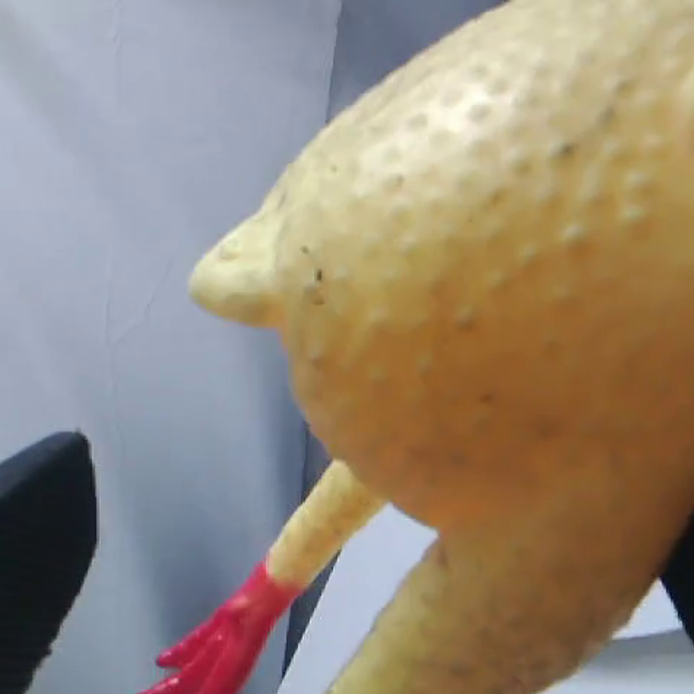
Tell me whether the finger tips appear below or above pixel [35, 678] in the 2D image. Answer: In the 2D image, the finger tips are above pixel [35, 678].
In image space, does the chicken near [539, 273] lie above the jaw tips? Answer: Yes.
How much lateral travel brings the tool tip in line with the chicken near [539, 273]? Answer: Maybe 0.016 m right.
